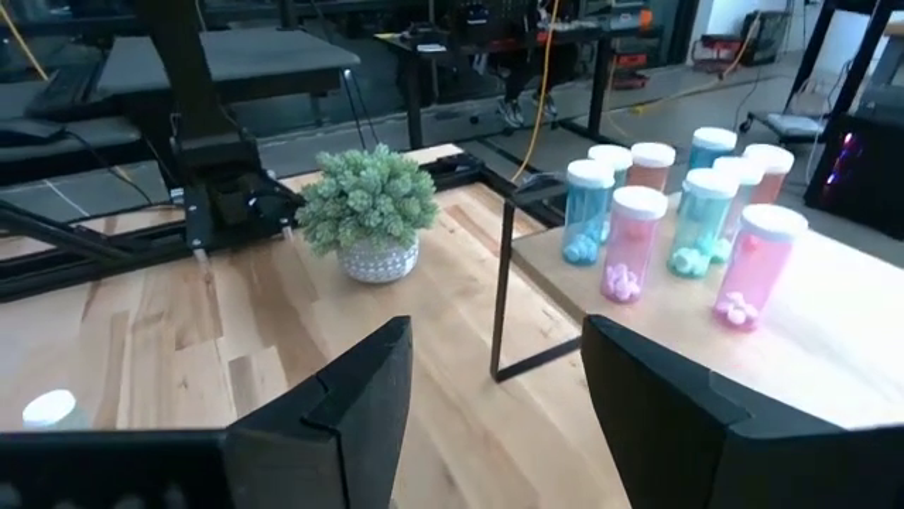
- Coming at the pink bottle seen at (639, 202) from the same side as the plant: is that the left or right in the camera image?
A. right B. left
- B. left
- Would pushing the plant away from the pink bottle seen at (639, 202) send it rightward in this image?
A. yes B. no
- B. no
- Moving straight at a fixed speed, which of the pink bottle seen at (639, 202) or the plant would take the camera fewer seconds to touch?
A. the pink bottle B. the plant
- A. the pink bottle
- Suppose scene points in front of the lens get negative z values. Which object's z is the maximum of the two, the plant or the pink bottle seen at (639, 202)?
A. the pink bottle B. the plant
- A. the pink bottle
